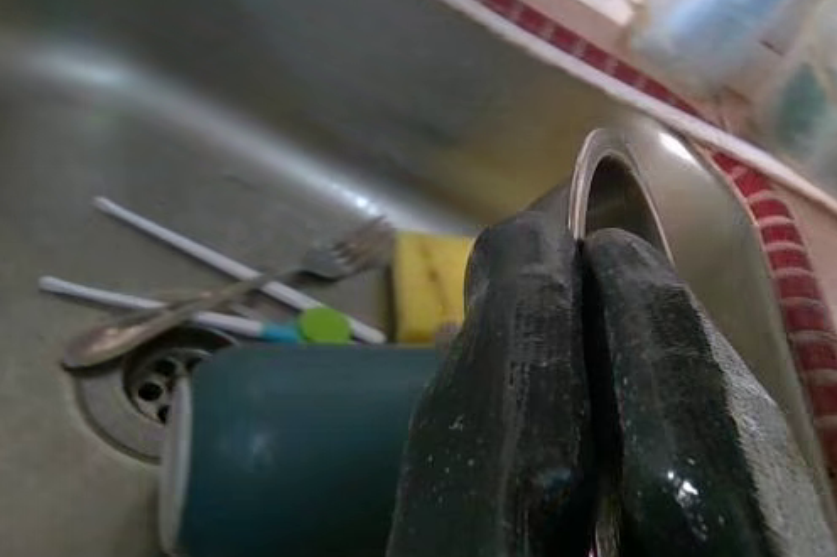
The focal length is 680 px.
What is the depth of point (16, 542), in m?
0.222
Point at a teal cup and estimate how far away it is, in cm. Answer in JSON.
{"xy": [286, 434], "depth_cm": 21.7}
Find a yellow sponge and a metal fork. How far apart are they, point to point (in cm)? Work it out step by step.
Yellow sponge: pixel (427, 260), depth: about 37.0 cm
Metal fork: pixel (334, 260), depth: about 37.3 cm
Offset across the image: about 5.2 cm
Depth offset = 37.3 - 37.0 = 0.3 cm
Distance = sqrt(offset across the image^2 + depth offset^2) = sqrt(5.2^2 + 0.3^2) = 5.2 cm
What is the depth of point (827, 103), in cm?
32.6
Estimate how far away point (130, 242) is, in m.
0.325
